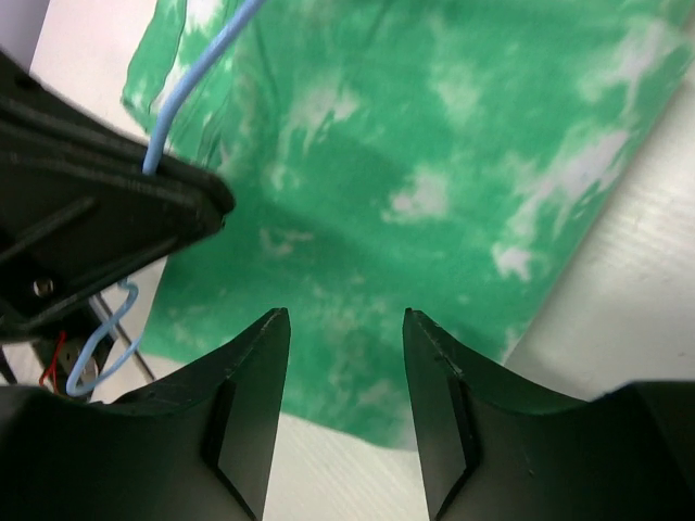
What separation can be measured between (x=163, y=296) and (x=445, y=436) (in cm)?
14.3

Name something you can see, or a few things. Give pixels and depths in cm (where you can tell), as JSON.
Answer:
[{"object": "hanger wire", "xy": [188, 77]}, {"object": "trousers", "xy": [434, 163], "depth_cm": 17.1}]

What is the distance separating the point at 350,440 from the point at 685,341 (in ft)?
0.55

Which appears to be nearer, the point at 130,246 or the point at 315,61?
the point at 130,246

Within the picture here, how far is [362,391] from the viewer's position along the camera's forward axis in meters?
0.18

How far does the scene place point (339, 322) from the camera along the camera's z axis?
18.8 centimetres

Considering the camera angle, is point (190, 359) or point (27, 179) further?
point (190, 359)

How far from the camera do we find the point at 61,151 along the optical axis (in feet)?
0.38

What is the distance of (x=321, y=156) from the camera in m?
0.19

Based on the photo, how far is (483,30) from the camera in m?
0.15

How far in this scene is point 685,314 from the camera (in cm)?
16.2

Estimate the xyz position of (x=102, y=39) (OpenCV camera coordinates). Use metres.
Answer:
(-0.236, -0.215, 0.414)

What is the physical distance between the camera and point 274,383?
124mm

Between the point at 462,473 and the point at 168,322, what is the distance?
151 mm

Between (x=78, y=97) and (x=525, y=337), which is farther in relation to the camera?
(x=78, y=97)

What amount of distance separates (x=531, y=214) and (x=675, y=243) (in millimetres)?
60

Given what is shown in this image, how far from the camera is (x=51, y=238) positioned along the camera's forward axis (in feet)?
0.44

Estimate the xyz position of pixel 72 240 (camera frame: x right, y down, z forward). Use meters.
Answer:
(-0.086, -0.006, 0.134)
